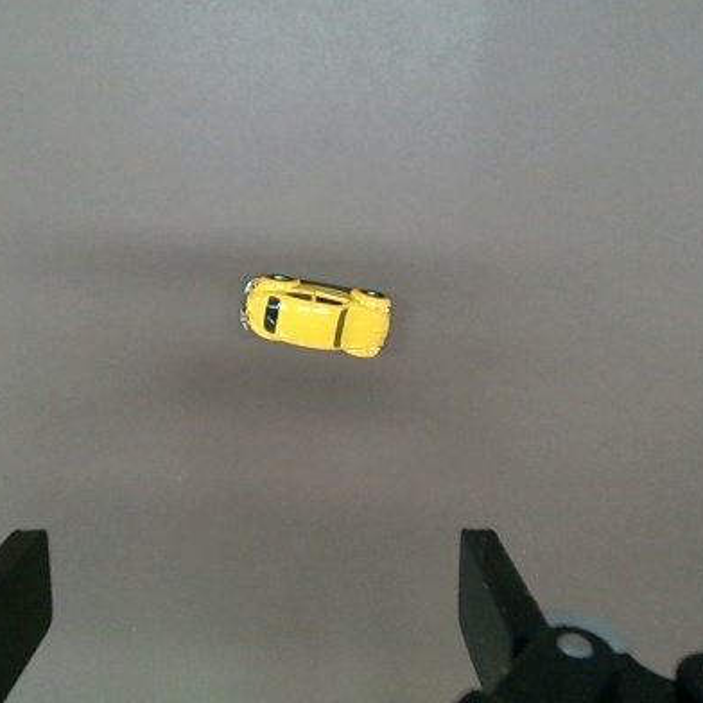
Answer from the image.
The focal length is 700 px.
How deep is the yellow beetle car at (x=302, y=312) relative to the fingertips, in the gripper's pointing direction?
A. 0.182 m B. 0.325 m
B.
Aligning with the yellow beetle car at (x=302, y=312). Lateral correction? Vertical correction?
Right: 0.010 m, then up: 0.011 m.
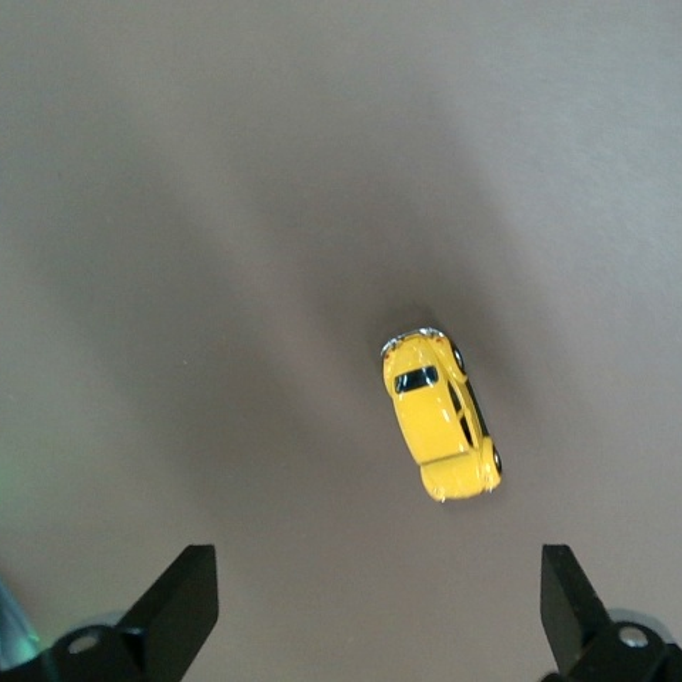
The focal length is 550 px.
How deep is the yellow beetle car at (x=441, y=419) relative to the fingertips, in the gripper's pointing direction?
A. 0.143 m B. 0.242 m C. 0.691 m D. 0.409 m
A.
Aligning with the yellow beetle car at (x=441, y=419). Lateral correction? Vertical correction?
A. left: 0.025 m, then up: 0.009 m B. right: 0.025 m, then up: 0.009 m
B.
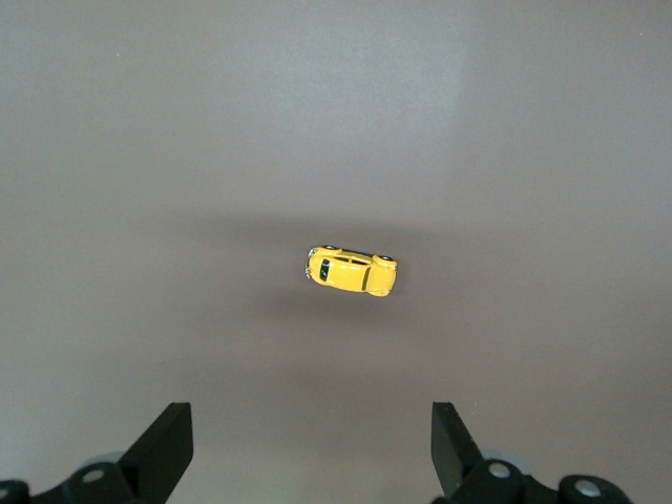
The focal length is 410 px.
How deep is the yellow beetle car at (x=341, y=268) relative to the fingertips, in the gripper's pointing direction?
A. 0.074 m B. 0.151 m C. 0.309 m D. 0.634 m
C.
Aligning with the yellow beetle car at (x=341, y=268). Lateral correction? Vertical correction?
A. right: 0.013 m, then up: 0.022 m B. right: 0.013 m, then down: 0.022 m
A.
